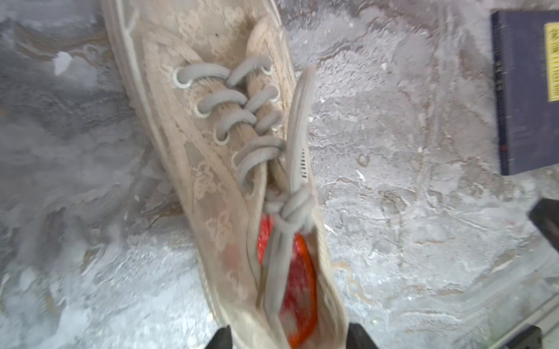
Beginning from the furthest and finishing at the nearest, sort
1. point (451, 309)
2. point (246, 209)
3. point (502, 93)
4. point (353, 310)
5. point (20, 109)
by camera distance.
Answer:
point (502, 93), point (451, 309), point (353, 310), point (20, 109), point (246, 209)

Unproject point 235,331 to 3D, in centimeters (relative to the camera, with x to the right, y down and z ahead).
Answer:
(-2.3, 7.7, 13.0)

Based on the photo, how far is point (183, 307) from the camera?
0.553 feet

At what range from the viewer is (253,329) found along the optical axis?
122 millimetres

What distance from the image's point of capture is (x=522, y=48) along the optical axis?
306mm

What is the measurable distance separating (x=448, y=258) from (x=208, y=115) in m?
0.287

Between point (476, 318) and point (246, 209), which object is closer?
point (246, 209)

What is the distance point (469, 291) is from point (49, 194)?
1.299 ft

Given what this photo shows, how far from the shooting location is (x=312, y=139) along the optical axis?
208mm

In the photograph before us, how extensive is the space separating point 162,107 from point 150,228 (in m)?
0.078

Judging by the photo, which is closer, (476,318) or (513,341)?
(476,318)

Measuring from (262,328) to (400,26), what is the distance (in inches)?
10.52

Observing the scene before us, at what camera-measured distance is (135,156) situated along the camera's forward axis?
0.161 meters

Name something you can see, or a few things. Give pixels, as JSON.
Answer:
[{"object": "red insole", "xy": [300, 285]}]

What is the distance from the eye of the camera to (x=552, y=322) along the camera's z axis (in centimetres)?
36.1

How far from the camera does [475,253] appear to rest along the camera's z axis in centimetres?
29.0

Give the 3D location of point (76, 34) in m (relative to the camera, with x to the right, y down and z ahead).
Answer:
(-0.113, -0.073, 0.152)

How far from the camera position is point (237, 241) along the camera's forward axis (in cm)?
11.9
